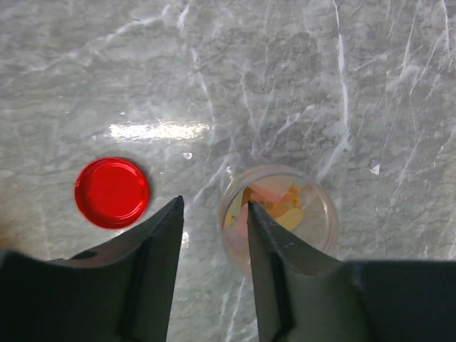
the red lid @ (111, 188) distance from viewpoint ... 25.4 cm.
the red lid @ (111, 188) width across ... 6.4 cm.
